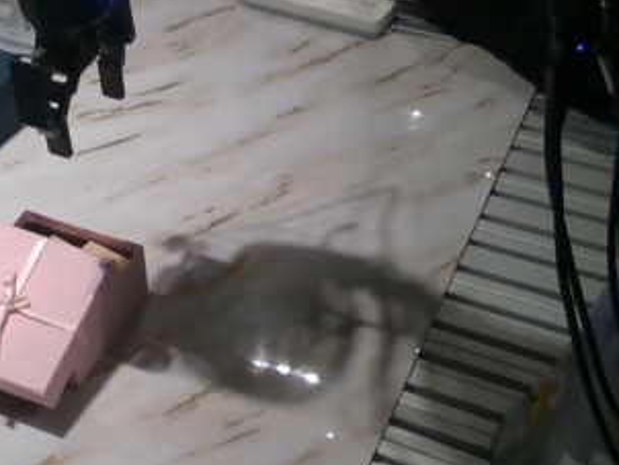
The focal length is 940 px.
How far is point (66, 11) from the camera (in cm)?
71.6
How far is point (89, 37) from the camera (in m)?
0.77
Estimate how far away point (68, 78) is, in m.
0.76
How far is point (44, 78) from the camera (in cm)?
73.2
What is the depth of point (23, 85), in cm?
73.9
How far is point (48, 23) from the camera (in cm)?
72.5
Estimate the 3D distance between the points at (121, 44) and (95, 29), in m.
0.07
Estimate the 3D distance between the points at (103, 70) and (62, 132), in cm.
9.2
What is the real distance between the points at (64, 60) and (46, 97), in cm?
3.6
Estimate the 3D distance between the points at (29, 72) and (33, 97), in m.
0.02
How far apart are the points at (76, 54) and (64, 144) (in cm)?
7.9
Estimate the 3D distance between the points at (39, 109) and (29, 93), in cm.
1.5
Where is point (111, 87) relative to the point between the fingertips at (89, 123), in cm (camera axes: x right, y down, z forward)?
1.8, -3.7, 1.7
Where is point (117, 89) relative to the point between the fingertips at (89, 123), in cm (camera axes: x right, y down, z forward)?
2.4, -3.5, 1.5
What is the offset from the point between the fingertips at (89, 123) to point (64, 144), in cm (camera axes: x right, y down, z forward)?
-1.6, 2.6, -4.1
